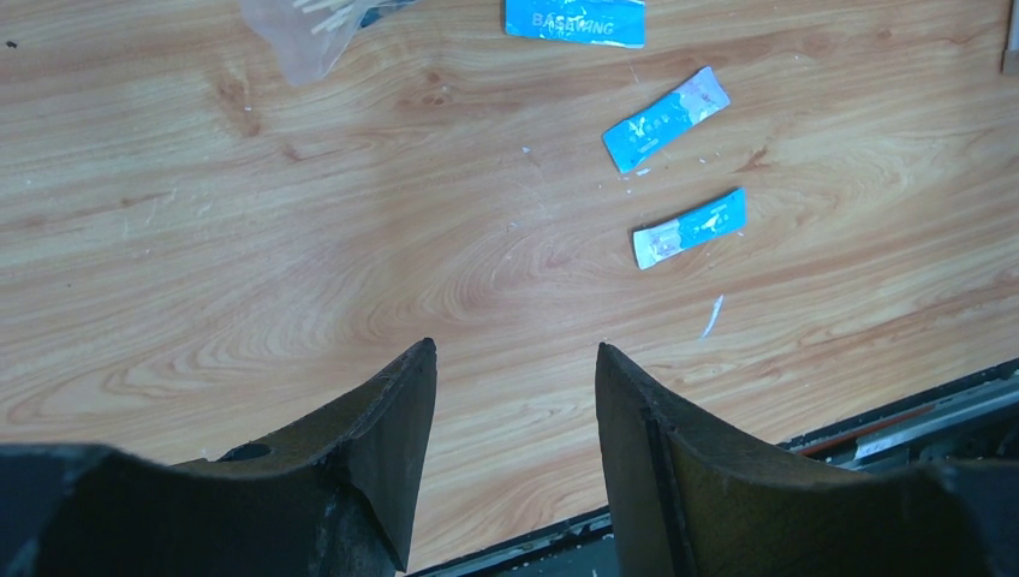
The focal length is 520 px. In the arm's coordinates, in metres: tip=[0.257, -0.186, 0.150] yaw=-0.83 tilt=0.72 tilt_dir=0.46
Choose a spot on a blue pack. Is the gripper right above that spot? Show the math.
Blue pack: at (638, 137)
Spot straight below the gripper: (453, 273)
Offset right in the image ≈ 0.102 m
Offset up in the image ≈ 0.075 m
Image right, in the arm's axes = (cos(yaw), sin(yaw)) = (cos(-0.83), sin(-0.83)) = (0.675, -0.738)
Image up, in the arm's axes = (-sin(yaw), cos(yaw)) = (0.738, 0.675)
Move = offset right × image right + offset up × image up = 0.102 × (0.675, -0.738) + 0.075 × (0.738, 0.675) = (0.124, -0.025) m
Target = tip + move = (0.257, -0.186) + (0.124, -0.025) = (0.381, -0.211) m
Distance to move = √(0.124² + (-0.025)²) = 0.126 m
Lined up (within 0.02 m)? 0.126 ≥ 0.02, so no
